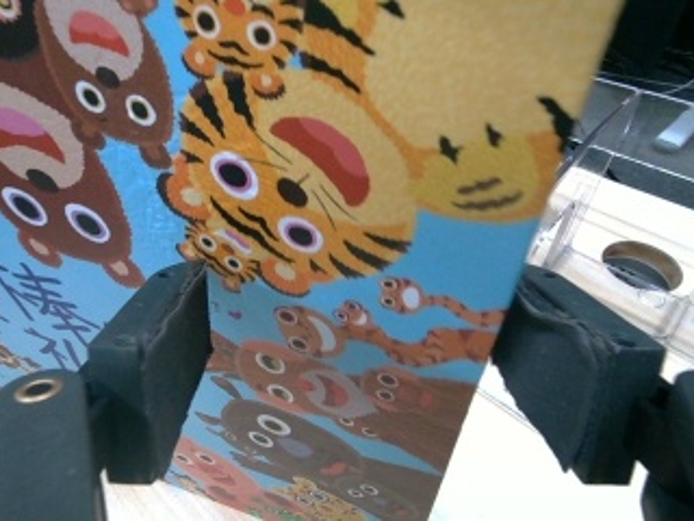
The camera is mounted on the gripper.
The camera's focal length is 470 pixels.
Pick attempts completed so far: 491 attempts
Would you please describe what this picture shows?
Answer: Two dark gripper fingers are positioned on either side of a colourful, book-like object illustrated with cartoon tigers, bears and other animals, with a pale surface and clear plastic items behind it.
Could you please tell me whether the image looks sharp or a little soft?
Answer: The image looks a little soft and grainy.
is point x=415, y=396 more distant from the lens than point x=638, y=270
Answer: nope
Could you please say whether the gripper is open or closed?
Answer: The gripper is open, with its two fingers spread well apart.
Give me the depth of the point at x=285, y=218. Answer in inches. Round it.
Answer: about 3 inches
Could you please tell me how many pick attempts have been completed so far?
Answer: So far, 491 pick attempts have been completed.
